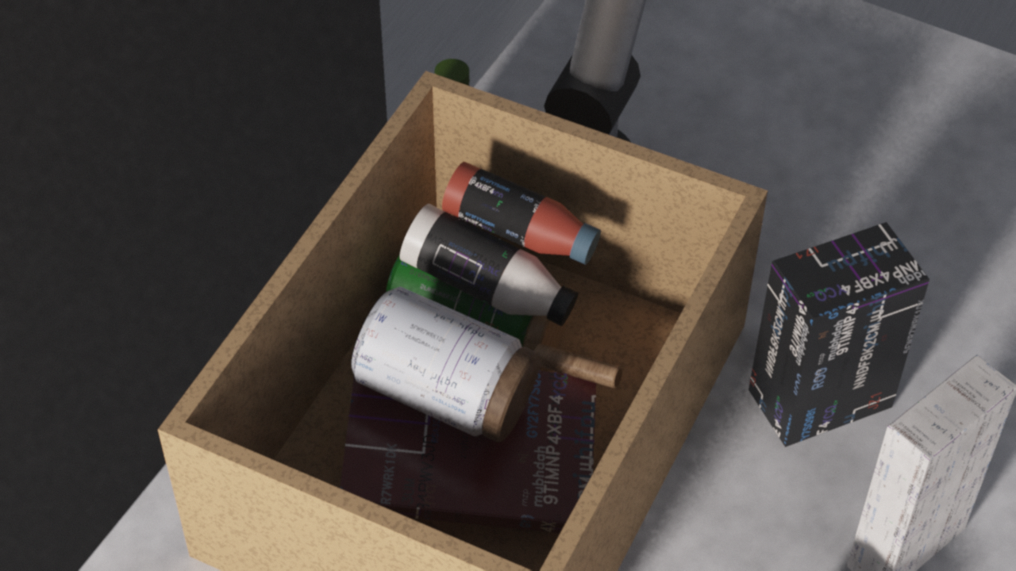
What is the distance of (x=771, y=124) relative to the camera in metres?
1.691

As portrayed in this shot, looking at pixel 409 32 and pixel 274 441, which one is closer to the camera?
pixel 274 441

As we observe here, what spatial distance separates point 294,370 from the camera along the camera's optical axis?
1418 millimetres

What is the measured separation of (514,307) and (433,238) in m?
0.084

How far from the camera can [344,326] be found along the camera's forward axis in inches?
58.53

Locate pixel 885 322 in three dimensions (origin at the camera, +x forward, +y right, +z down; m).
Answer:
(1.377, 0.287, 0.028)

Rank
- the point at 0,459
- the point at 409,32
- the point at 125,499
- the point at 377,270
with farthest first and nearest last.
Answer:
the point at 409,32 > the point at 125,499 > the point at 0,459 > the point at 377,270

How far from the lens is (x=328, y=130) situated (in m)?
2.205

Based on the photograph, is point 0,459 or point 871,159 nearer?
point 871,159

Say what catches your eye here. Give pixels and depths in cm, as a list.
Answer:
- box (932,469): 124.6 cm
- jar (444,364): 132.8 cm

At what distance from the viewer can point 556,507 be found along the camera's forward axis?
1.360 meters

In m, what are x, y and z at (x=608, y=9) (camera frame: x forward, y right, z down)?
(1.452, 0.080, -0.222)

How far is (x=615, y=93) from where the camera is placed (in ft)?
5.037

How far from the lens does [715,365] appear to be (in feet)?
4.830

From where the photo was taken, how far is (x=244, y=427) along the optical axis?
1.367 m

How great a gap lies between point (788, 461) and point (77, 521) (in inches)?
36.02

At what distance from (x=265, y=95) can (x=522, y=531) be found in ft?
2.604

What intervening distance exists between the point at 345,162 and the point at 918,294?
3.500 ft
